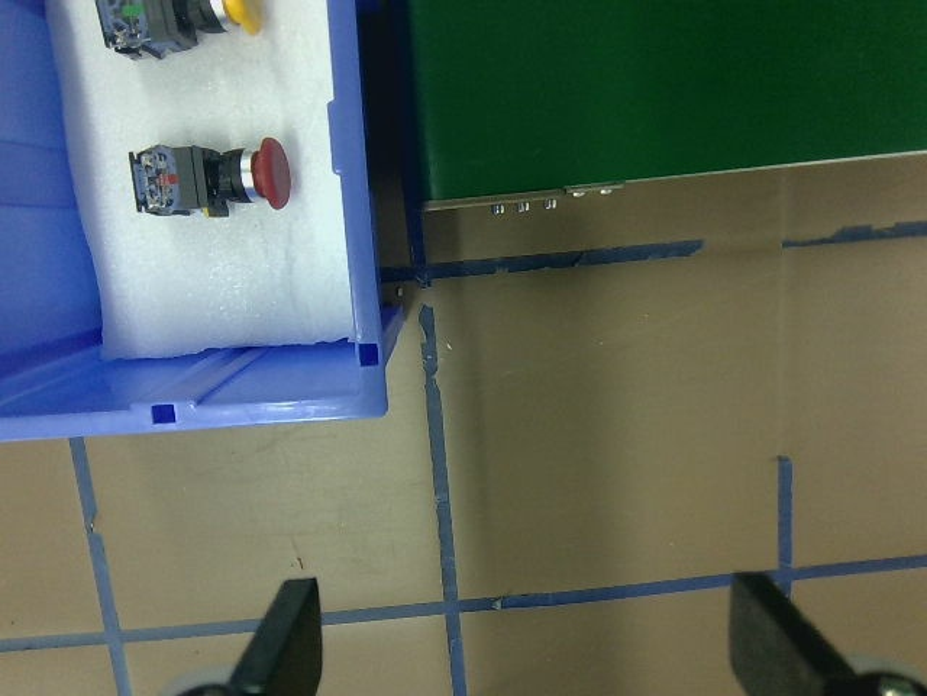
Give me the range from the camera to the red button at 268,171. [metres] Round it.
0.36
